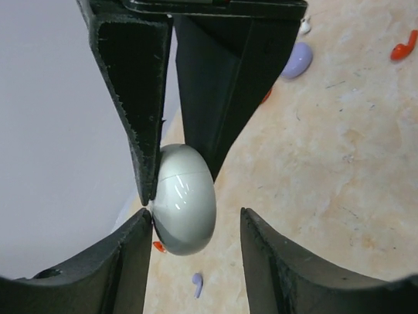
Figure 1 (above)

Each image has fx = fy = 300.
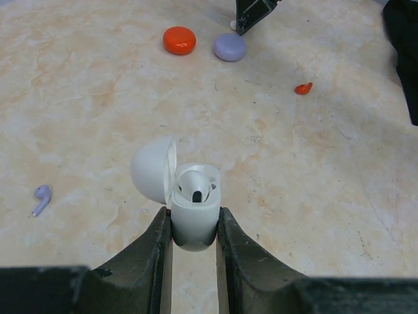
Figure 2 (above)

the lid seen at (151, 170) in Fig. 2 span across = 0.7 in
